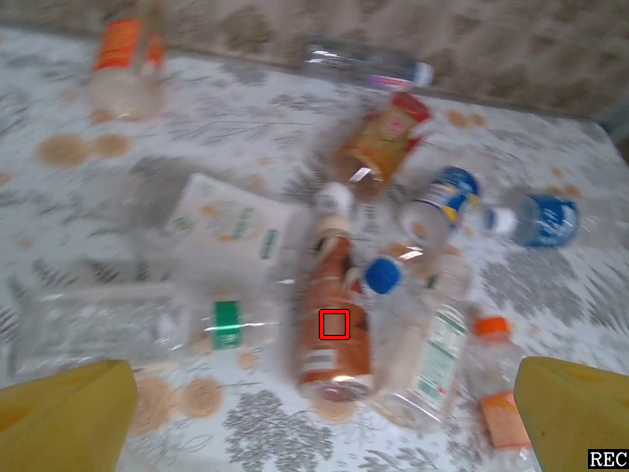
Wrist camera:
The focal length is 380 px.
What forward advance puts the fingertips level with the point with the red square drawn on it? About 15.8 centimeters
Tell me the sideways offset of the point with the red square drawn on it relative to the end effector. Right 1.0 centimeters
